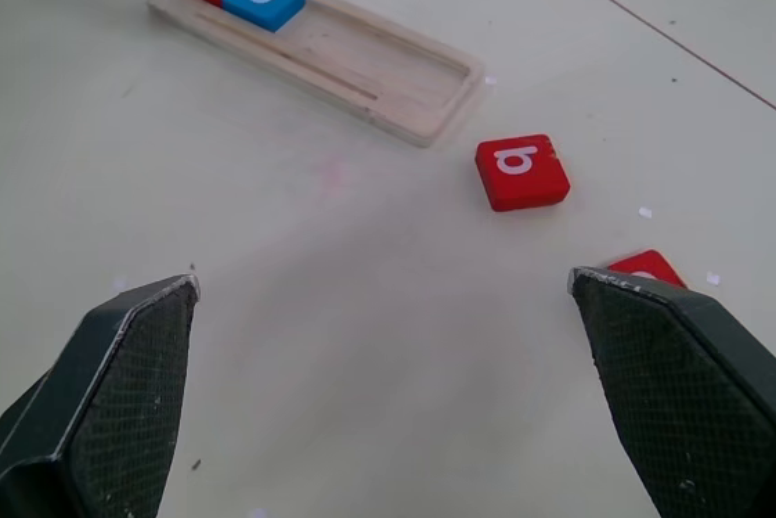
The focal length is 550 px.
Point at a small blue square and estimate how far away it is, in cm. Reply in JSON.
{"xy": [263, 0], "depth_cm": 27.7}
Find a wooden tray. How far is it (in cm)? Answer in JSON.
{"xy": [383, 71], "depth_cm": 25.9}
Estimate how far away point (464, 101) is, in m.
0.248
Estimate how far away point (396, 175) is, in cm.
22.7
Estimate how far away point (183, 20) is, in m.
0.281
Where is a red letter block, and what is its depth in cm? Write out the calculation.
Pixel: (522, 171)
Edges: (481, 178), (562, 167)
Span in the image = sqrt((562 - 481)**2 + (178 - 167)**2) = 82 px
Real span ~ 3.2 cm
Distance from the camera = focal length * real span / span in the image = 550 * 3.2 / 82 = 21.5 cm
